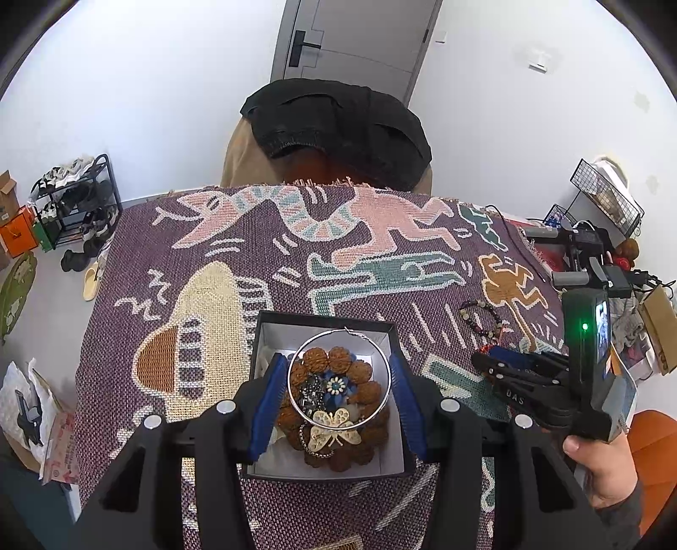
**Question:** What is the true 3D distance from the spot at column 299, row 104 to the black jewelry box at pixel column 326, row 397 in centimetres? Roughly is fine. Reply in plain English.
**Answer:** Looks like 55 cm.

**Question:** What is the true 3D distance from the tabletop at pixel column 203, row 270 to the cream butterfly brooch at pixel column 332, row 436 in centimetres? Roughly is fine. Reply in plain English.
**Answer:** Looks like 22 cm.

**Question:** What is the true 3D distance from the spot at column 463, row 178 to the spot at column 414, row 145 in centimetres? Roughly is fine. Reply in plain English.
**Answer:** Looks like 76 cm.

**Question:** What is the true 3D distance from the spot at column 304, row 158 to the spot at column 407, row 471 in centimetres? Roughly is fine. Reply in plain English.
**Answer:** Looks like 56 cm.

